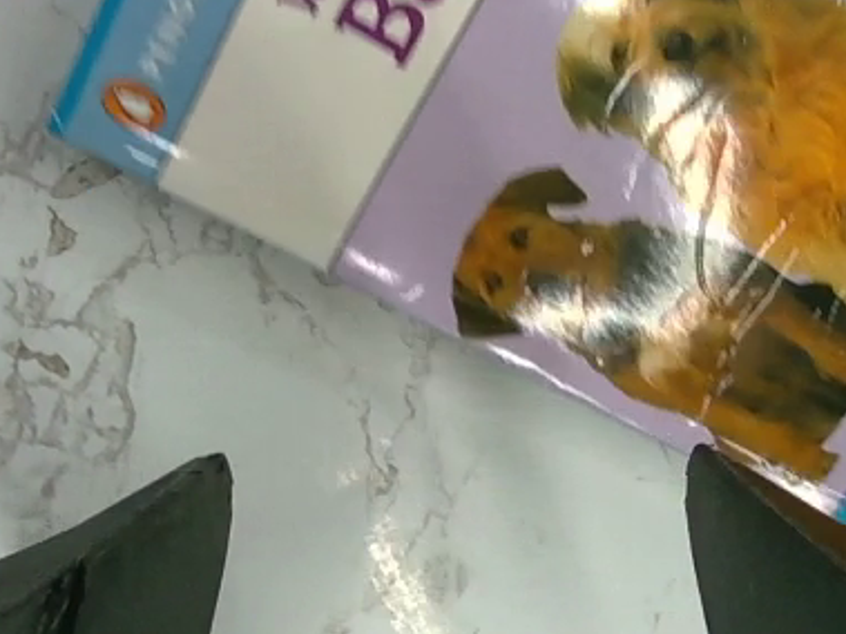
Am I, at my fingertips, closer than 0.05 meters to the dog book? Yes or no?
No
